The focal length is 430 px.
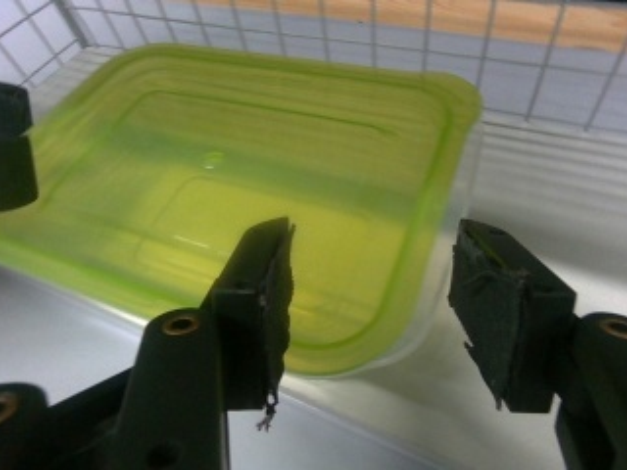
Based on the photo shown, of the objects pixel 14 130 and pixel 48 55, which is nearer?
pixel 14 130

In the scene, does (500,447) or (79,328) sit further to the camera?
(79,328)

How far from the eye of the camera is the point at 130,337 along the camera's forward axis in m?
0.177

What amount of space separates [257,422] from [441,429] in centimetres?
6.3

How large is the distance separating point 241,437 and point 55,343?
92 millimetres

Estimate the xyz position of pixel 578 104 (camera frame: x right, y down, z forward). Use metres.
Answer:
(0.122, -0.060, 0.190)

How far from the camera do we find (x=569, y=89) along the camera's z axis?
7.48 inches

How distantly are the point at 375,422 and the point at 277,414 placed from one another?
0.125 feet

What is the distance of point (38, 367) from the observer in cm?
17.5

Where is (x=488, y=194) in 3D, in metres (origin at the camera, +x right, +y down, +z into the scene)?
(0.074, -0.017, 0.175)

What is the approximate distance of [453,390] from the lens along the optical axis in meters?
0.133

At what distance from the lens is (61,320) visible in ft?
0.613

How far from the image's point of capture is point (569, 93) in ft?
0.625

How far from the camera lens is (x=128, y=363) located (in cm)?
17.1

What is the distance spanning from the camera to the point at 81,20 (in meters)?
0.287

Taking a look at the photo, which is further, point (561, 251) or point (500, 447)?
point (561, 251)

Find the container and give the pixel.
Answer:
[210, 167]

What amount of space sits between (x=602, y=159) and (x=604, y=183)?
14 mm
